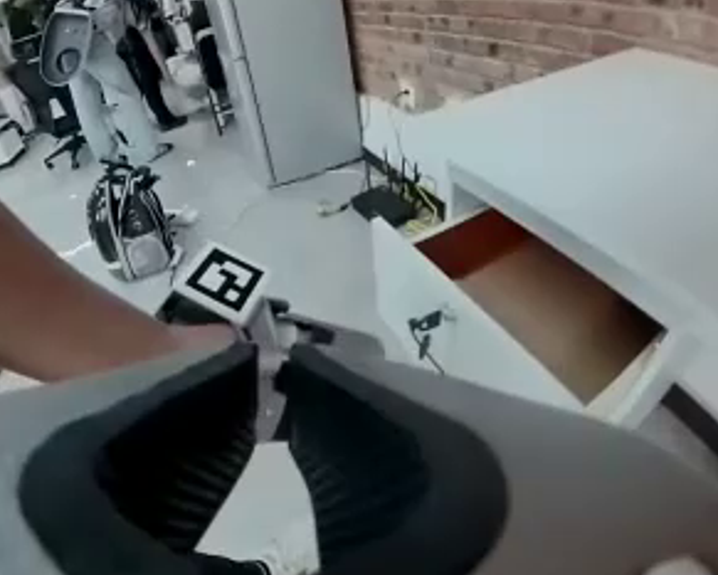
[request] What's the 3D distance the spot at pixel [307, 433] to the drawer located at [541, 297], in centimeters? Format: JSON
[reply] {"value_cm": 48}
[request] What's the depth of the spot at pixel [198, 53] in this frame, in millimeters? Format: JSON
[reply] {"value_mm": 2066}
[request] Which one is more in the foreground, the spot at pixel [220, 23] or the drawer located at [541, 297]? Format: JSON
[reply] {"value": "drawer located at [541, 297]"}
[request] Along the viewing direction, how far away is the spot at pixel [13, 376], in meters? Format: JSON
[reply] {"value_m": 0.98}
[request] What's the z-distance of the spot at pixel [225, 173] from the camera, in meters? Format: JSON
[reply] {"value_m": 1.95}
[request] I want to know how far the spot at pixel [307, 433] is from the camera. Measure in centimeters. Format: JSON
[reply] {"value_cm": 11}
